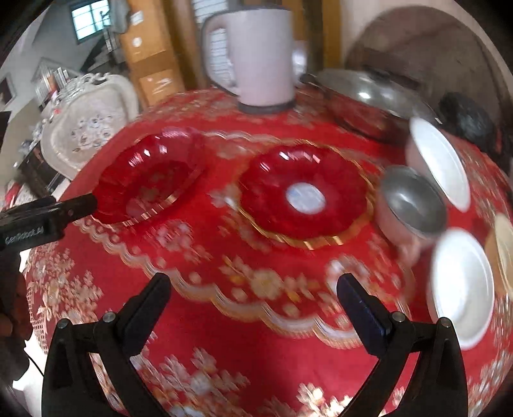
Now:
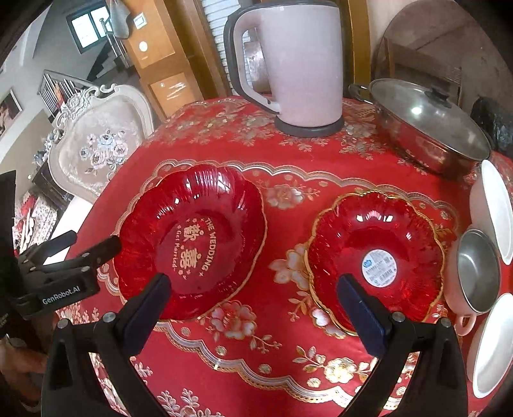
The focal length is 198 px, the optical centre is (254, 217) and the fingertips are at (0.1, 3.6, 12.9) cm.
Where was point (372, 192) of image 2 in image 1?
[301, 142]
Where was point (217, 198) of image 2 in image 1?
[179, 152]
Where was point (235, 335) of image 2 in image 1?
[174, 248]
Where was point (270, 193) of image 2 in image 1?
[220, 150]
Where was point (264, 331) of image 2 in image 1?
[198, 243]
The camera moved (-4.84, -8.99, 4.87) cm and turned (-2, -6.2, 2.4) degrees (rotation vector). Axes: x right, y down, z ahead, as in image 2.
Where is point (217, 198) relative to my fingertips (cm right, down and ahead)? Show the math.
Match in image 1: (179, 152)
Lens distortion: too large to triangulate
Depth ≈ 26.7 cm
Right of the camera = (x - centre x) · depth / focal length = (217 - 254) · 26.7 / 198 = -5.0 cm
Down from the camera = (y - centre y) · depth / focal length = (198 - 217) · 26.7 / 198 = -2.6 cm
Offset = (right, down, depth) - fingertips = (-5.0, -2.6, 26.7) - (0.1, 3.6, 12.9) = (-5.1, -6.2, 13.8) cm
Between the fingers? no
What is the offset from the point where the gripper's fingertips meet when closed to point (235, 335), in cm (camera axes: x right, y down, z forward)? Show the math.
Match in image 1: (174, 248)
Lens distortion: too large to triangulate
Depth ≈ 17.8 cm
Right of the camera ≈ -2.0 cm
Down from the camera ≈ 12.1 cm
Offset = (right, down, depth) - fingertips = (-2.0, 12.1, 17.8) - (0.1, 3.6, 12.9) = (-2.1, 8.5, 4.9) cm
Between the fingers? no
